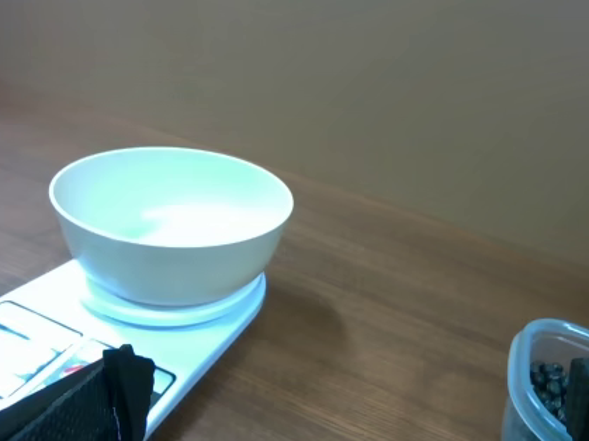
Estimate how far the scale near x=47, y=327 sits to the left or right of the gripper tips.
1: right by 21 cm
2: left by 21 cm
2
Going 60 cm along the direction the fingers point: short of the bowl near x=175, y=212 still?
1: Yes
2: No
2
Which direction and how far sideways to align the fingertips with the bowl near x=175, y=212?
1: left by 17 cm
2: right by 17 cm
1
Along the approach axis only, how far from the fingertips to the scale?
1: 8 cm
2: 4 cm
3: 16 cm
3
